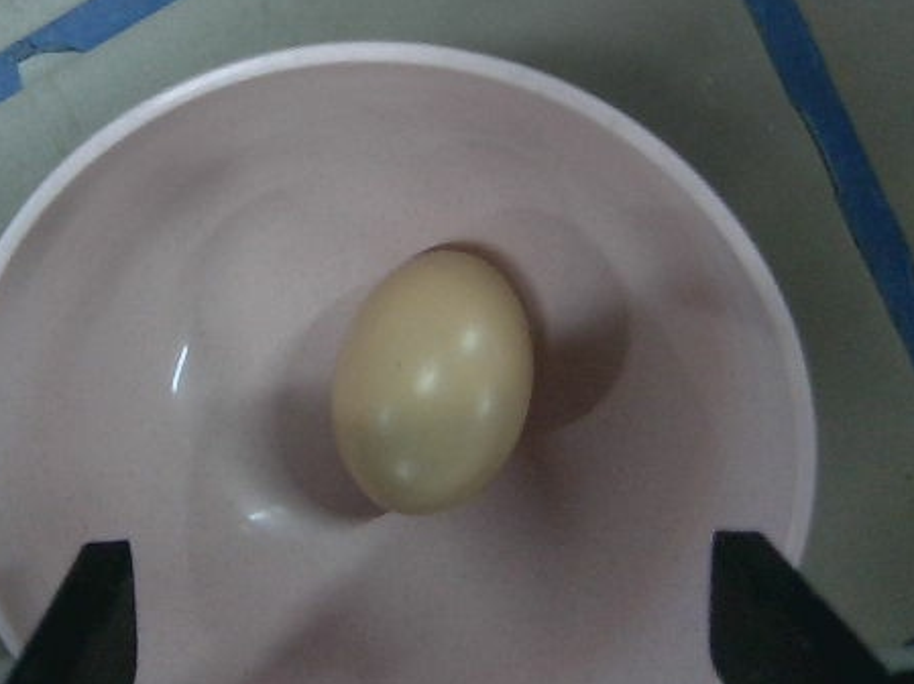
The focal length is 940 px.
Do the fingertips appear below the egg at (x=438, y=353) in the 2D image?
Yes
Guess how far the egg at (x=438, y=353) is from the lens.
0.195m
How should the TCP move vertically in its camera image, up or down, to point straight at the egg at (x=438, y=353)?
Up
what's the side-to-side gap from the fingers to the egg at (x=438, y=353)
Right by 0.007m
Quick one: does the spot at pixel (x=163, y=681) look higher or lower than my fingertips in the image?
Lower
